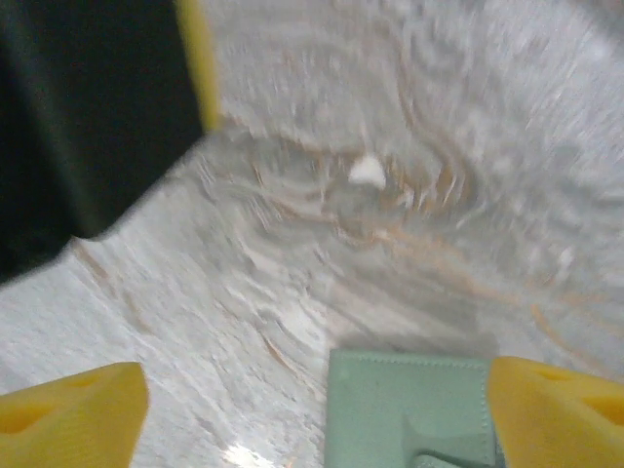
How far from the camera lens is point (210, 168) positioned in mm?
246

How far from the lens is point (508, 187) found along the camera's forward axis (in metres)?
0.189

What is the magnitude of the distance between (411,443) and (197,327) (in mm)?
132

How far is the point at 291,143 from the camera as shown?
23.2 cm

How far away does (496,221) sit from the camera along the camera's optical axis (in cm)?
18.7

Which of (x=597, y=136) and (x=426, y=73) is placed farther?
(x=426, y=73)

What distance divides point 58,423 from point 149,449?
0.185 meters

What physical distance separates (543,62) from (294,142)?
14.0 cm

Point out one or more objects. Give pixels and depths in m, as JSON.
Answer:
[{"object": "card holder", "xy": [409, 410], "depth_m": 0.181}]

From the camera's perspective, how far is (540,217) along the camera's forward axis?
18.2 cm

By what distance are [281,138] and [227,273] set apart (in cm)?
8.8

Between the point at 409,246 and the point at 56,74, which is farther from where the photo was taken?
the point at 409,246

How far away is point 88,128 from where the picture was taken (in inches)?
2.75

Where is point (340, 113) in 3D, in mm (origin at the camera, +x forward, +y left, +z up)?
(226, -16, 72)

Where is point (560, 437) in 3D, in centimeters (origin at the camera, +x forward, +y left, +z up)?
(6.9, -4.5, -3.7)

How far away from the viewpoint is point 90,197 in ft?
0.239

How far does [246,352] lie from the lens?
8.38 inches

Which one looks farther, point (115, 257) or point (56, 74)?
point (115, 257)
